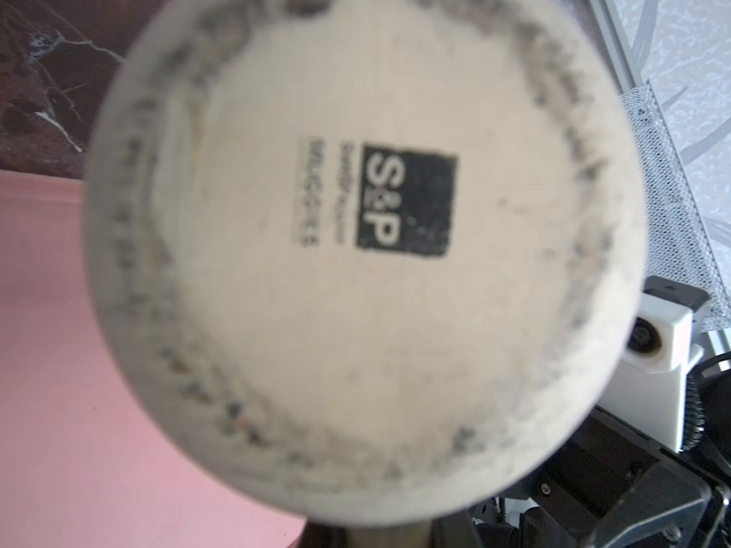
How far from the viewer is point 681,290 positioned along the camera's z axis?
161 millimetres

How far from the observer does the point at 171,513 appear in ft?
0.72

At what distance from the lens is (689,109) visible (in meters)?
0.50

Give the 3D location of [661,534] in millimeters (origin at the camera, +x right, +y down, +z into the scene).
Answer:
(143, 118, 148)

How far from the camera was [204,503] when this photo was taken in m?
0.23

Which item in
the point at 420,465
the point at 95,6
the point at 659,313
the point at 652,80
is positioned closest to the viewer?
the point at 420,465

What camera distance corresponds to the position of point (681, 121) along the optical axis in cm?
50.6

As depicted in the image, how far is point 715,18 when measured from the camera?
1.556 ft

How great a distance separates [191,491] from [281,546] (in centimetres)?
8.5

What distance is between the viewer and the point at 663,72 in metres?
0.52

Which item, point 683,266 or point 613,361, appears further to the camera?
point 683,266

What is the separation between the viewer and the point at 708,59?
1.580 ft

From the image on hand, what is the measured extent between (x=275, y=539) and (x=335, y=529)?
25.0cm

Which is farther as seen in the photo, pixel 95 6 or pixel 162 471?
pixel 95 6

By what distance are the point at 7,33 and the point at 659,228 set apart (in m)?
0.76

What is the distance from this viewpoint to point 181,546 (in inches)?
8.60

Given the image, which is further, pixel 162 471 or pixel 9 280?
pixel 162 471

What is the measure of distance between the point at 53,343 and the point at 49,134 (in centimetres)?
12.2

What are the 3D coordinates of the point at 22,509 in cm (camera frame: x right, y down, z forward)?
(-16.2, 10.5, 17.9)

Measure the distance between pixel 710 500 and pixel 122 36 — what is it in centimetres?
47.0

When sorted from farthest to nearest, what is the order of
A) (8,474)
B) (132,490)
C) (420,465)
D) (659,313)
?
(132,490) → (8,474) → (659,313) → (420,465)

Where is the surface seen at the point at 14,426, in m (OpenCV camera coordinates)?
(-0.171, 0.070, 0.184)

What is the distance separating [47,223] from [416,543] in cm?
25.7
